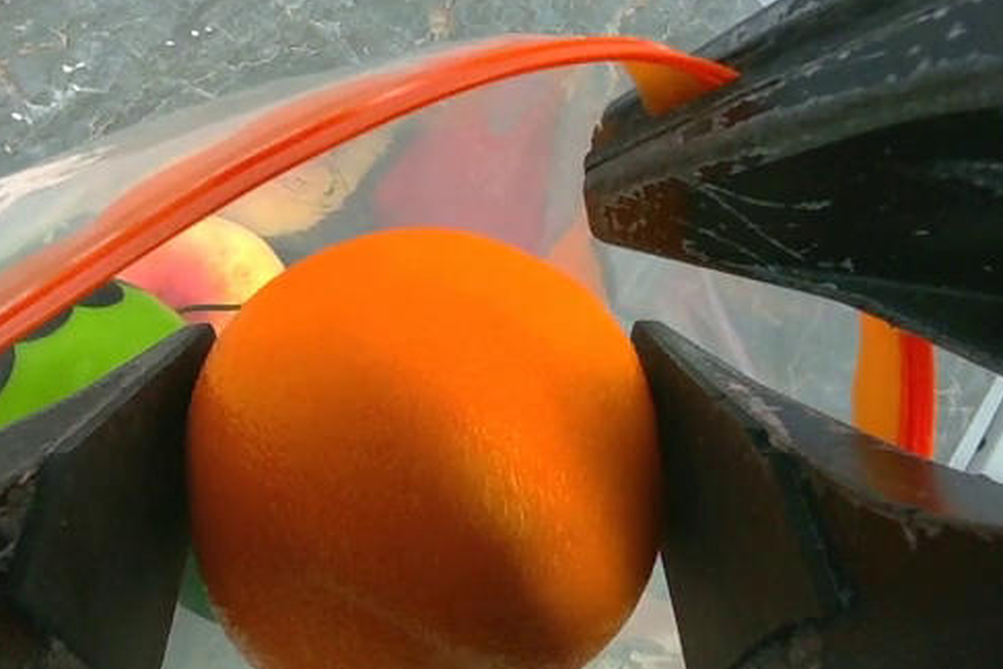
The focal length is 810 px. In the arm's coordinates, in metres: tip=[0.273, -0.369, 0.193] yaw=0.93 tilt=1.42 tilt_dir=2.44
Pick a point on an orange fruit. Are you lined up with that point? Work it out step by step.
Orange fruit: at (425, 460)
Going straight down, the gripper lands at: (422, 341)
Error right in the picture ≈ -0.014 m
Error up in the picture ≈ -0.032 m
Picture right, in the arm's axes = (cos(yaw), sin(yaw)) = (cos(0.93), sin(0.93)) = (0.598, 0.802)
Picture up, in the arm's axes = (-sin(yaw), cos(yaw)) = (-0.802, 0.598)
Move = error right × picture right + error up × picture up = -0.014 × (0.598, 0.802) + (-0.032) × (-0.802, 0.598) = (0.017, -0.030) m
New position = tip + move = (0.273, -0.369) + (0.017, -0.030) = (0.290, -0.399) m
Distance to move = √(0.017² + (-0.030)²) = 0.034 m
Lined up (within 0.02 m)? 0.034 ≥ 0.02, so no
